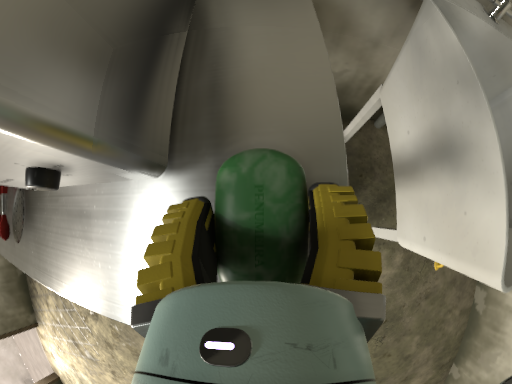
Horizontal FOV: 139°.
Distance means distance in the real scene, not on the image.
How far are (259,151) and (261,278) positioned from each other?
6.8 centimetres

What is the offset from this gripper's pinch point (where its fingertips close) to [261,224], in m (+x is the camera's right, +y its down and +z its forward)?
(0.000, -0.001, -0.011)

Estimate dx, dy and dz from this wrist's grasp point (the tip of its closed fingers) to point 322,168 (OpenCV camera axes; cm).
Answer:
(5.0, -3.6, 4.4)

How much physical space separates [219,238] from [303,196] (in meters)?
0.050

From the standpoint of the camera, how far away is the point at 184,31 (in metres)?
0.168

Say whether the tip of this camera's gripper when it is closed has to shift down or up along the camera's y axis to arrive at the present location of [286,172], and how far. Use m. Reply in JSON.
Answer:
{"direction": "up", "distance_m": 0.027}

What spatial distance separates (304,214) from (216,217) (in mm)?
48

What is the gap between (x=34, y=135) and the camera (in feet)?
0.164

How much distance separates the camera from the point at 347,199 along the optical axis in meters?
0.094

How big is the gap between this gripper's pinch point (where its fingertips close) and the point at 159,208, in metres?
0.106

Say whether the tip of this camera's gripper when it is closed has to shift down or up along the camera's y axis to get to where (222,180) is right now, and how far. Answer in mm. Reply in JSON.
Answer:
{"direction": "up", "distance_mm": 23}

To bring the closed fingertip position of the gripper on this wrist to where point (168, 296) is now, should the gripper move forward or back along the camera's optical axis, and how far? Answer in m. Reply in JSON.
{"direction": "back", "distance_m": 0.070}

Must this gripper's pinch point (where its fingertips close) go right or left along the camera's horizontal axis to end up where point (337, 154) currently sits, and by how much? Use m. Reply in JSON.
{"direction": "right", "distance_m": 0.064}

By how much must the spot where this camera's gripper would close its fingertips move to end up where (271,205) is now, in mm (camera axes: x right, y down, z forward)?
(5, -10, -9)

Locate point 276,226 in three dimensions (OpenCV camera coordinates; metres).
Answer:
(0.010, 0.018, 0.107)

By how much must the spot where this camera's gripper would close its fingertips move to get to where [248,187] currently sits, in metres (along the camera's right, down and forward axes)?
(-0.006, -0.020, -0.008)

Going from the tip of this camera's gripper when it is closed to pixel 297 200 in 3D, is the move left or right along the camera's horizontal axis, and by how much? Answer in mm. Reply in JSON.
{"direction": "right", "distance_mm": 19}

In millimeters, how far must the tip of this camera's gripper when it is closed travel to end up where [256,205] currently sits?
14

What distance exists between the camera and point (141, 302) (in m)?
0.058

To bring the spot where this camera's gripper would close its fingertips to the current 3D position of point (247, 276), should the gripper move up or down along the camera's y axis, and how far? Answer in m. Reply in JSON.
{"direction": "down", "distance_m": 0.027}
